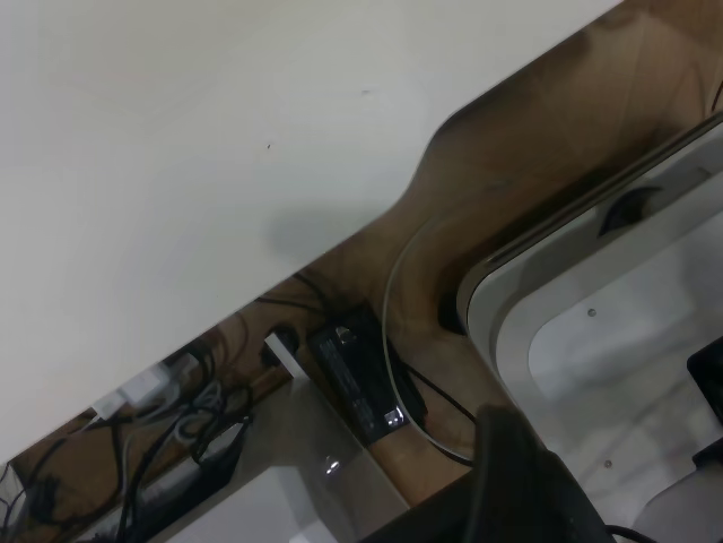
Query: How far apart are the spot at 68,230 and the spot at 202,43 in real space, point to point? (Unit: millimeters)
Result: 126 millimeters
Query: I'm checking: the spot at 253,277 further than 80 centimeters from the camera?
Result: no
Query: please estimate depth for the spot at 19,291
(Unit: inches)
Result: 15.4 inches
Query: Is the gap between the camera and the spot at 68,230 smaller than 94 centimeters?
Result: yes
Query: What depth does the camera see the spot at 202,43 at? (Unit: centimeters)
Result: 37.3 centimeters
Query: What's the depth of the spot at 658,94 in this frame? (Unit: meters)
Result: 1.027 meters
